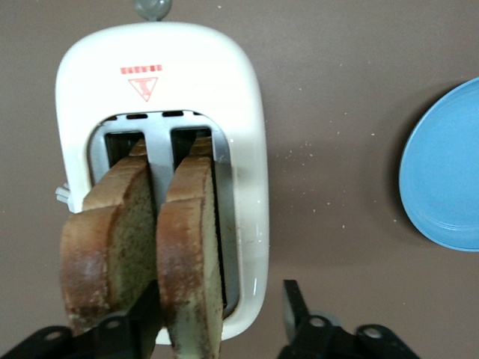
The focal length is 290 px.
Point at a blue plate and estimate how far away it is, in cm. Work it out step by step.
Position in the image: (439, 162)
Opposite edges: (439, 101), (439, 243)
Span in pixels = 243 - 101 = 142 px
Real span ≈ 16.4 cm
Distance = focal length * real span / span in pixels = 290 * 16.4 / 142 = 33.5 cm
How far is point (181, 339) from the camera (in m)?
0.125
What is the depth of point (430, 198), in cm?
33.7
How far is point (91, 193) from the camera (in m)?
0.145
